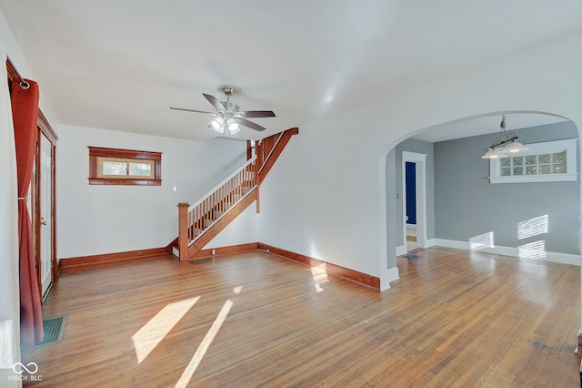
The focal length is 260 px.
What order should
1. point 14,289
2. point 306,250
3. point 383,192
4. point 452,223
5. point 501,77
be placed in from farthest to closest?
point 452,223
point 306,250
point 383,192
point 501,77
point 14,289

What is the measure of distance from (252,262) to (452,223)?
16.8 feet

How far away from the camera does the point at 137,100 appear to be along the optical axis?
147 inches

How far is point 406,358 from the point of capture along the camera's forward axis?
2.25 meters

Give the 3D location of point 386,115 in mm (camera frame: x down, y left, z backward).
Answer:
(-1114, -1358, -3693)

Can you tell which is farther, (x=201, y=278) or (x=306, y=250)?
(x=306, y=250)

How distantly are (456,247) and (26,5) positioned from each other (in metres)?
8.10

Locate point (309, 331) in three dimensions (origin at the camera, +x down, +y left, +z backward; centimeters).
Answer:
(141, -19, -267)

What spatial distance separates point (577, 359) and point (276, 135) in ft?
18.0

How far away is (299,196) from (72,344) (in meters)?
3.90

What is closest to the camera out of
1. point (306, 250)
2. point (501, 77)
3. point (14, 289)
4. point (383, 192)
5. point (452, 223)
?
point (14, 289)

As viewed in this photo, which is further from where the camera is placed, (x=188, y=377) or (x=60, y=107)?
(x=60, y=107)

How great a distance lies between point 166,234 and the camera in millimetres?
6070

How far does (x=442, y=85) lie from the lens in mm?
3088

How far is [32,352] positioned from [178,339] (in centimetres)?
122

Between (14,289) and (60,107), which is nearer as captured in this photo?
(14,289)

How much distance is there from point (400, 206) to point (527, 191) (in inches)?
101

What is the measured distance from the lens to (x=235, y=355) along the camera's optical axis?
2289mm

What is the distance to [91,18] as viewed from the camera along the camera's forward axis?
1984 millimetres

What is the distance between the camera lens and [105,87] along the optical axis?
3289 millimetres

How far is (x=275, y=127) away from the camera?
209 inches

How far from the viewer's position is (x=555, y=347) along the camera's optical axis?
7.84 ft

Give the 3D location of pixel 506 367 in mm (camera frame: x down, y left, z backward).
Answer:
(1420, -1770, -2139)
